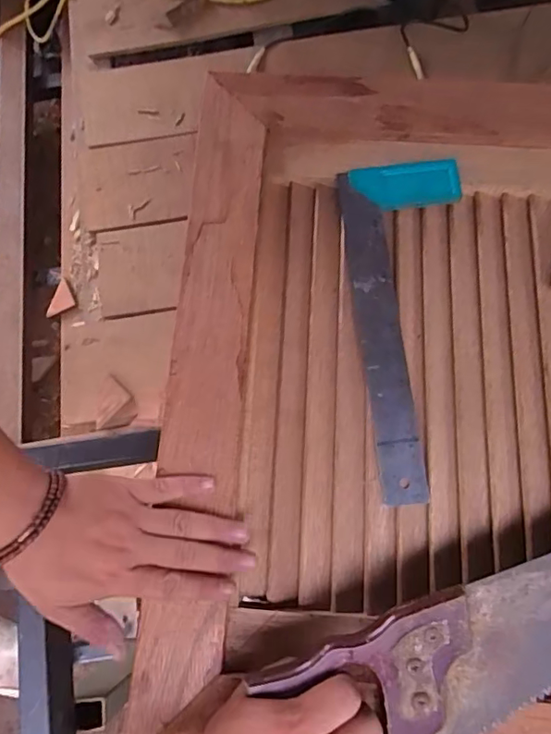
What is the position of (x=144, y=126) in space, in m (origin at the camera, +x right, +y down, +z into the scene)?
(-0.279, -0.514, 1.122)

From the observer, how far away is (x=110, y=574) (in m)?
0.369

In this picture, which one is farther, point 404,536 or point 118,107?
point 118,107

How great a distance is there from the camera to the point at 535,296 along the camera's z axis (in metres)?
0.468

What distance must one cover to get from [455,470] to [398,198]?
248 millimetres

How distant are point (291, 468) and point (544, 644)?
0.215 m

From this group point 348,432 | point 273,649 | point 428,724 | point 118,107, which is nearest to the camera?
point 428,724

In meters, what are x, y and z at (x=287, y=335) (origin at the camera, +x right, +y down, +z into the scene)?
(0.010, -0.029, 0.470)

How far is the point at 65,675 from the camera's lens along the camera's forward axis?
1.760ft

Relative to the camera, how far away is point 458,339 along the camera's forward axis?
459 millimetres

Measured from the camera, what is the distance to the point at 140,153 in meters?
1.097

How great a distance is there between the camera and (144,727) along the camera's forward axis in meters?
0.370

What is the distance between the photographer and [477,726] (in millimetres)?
350

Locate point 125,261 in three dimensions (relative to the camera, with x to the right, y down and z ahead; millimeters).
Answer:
(-298, -210, 1042)

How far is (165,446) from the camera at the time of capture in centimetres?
42.2

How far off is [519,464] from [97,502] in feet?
1.090

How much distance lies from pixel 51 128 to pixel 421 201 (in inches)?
74.89

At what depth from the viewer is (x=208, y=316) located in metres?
0.451

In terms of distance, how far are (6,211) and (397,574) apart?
123.9cm

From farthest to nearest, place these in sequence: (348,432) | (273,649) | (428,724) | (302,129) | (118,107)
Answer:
(118,107)
(302,129)
(348,432)
(273,649)
(428,724)

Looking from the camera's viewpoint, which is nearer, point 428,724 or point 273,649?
point 428,724

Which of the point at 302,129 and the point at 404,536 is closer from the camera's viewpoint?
the point at 404,536

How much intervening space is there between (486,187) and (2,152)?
1262 millimetres
